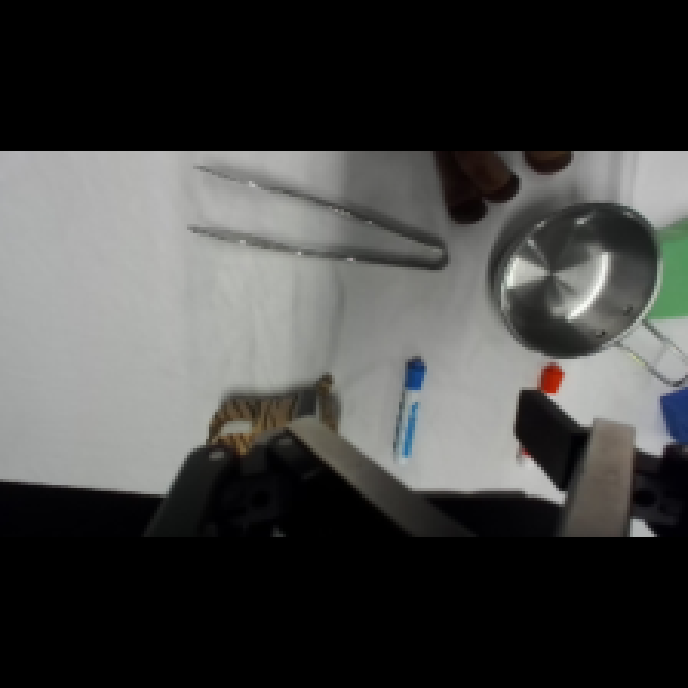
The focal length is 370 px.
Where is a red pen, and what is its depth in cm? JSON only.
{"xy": [551, 376], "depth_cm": 38.1}
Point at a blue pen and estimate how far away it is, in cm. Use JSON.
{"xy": [410, 406], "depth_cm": 39.7}
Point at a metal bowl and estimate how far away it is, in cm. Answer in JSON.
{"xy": [575, 277], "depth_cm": 34.6}
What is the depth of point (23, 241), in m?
0.353
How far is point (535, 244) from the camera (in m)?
0.337
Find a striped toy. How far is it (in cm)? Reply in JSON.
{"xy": [277, 413], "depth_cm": 37.0}
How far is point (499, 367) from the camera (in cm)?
39.3
